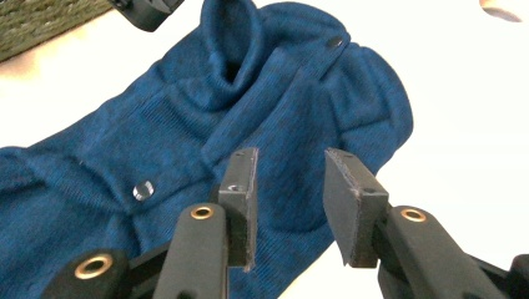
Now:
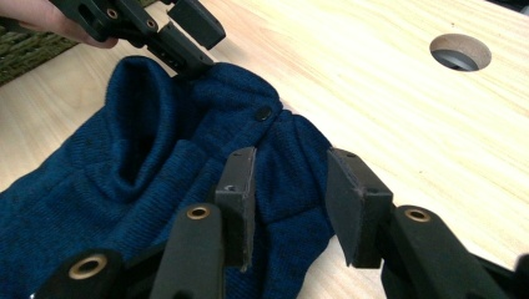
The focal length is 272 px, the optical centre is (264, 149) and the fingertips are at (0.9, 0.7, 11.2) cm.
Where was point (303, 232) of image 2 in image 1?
[375, 139]
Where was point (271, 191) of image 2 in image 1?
[346, 104]
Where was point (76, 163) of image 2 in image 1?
[169, 78]
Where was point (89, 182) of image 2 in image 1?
[181, 94]
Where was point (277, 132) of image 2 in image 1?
[348, 58]
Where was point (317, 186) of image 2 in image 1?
[386, 104]
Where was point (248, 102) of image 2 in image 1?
[320, 32]
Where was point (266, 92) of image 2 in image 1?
[335, 25]
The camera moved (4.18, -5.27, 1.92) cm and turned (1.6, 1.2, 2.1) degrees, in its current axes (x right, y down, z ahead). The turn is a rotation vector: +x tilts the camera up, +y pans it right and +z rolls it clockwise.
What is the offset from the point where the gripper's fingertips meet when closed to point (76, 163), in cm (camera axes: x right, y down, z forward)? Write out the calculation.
In image 1: (169, 78)
Lens distortion: small
Without the rotation = (169, 78) rotated by (-1.6, -1.2, -2.1) degrees = (161, 89)
Parallax in x = 161 - 76 = 85 px
Pixels from centre = 161 - 264 = -103 px
Depth = (focal length · move right - pixels from centre · move ahead) / parallax = (272 · 4.18 - (-103) · 1.92) / 85 = (1136.96 - (-197.76)) / 85 = 1334.72 / 85 = 15.7 cm
Right of the camera = (x - centre x) · depth / focal length = (76 - 264) · 15.7 / 272 = -10.9 cm
Down from the camera = (y - centre y) · depth / focal length = (163 - 149) · 15.7 / 272 = 0.8 cm
From the fingertips = (right, down, depth) - fingertips = (-10.9, 0.8, 15.7) - (0.9, 0.7, 11.2) = (-11.8, 0.1, 4.5) cm
Would closing now pinch that exact spot? no
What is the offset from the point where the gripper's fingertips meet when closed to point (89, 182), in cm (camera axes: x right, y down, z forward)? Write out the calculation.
In image 1: (181, 94)
Lens distortion: small
Without the rotation = (181, 94) rotated by (-1.6, -1.2, -2.1) degrees = (173, 105)
Parallax in x = 173 - 89 = 84 px
Pixels from centre = 173 - 264 = -91 px
Depth = (focal length · move right - pixels from centre · move ahead) / parallax = (272 · 4.18 - (-91) · 1.92) / 84 = (1136.96 - (-174.72)) / 84 = 1311.68 / 84 = 15.6 cm
Right of the camera = (x - centre x) · depth / focal length = (89 - 264) · 15.6 / 272 = -10.0 cm
Down from the camera = (y - centre y) · depth / focal length = (182 - 149) · 15.6 / 272 = 1.9 cm
From the fingertips = (right, down, depth) - fingertips = (-10.0, 1.9, 15.6) - (0.9, 0.7, 11.2) = (-10.9, 1.2, 4.4) cm
Would closing now pinch that exact spot? no
